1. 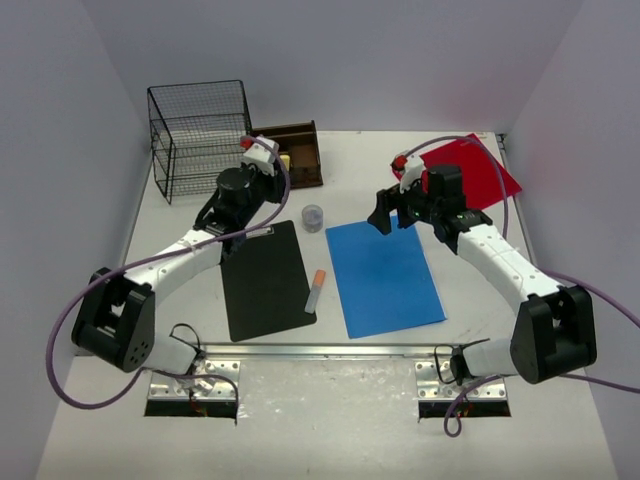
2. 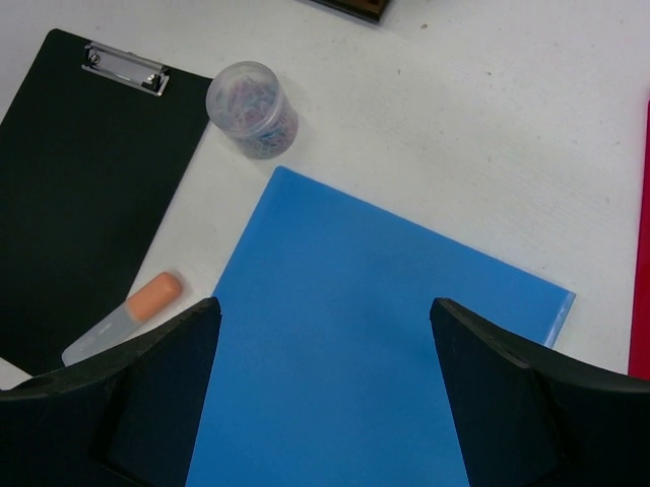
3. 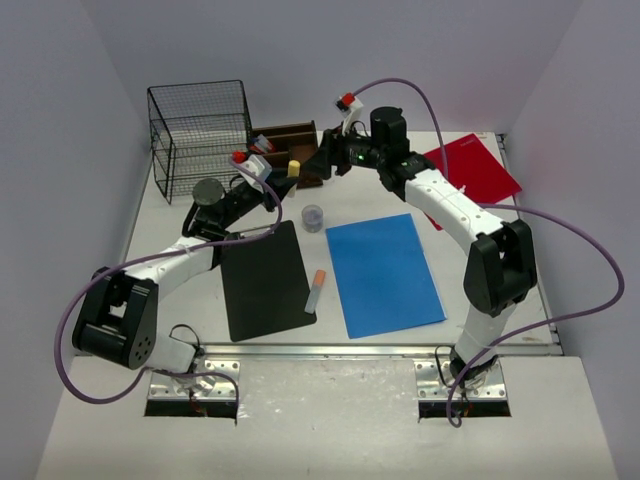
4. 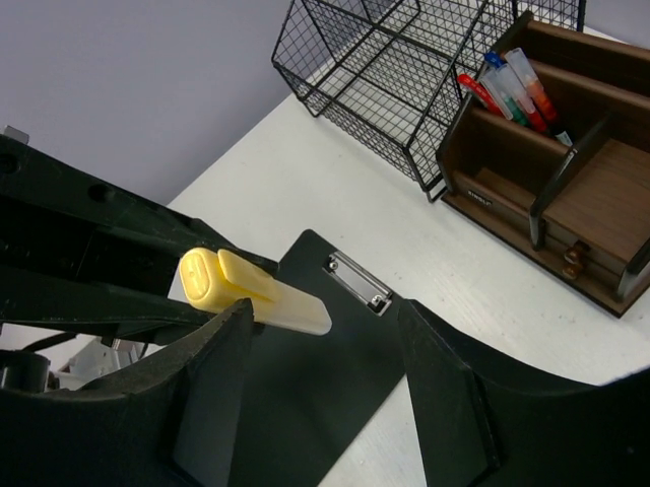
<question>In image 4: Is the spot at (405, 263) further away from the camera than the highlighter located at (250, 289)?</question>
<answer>Yes.</answer>
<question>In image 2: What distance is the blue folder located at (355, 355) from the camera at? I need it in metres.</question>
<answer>0.298</answer>
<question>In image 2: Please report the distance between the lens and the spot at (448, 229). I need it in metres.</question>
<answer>0.310</answer>
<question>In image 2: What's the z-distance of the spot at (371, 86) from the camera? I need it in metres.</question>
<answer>0.340</answer>
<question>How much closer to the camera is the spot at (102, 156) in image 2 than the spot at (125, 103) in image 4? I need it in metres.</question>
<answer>0.205</answer>
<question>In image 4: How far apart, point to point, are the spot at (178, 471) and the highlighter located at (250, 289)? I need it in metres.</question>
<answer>0.079</answer>
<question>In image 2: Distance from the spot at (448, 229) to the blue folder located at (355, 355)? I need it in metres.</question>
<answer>0.120</answer>
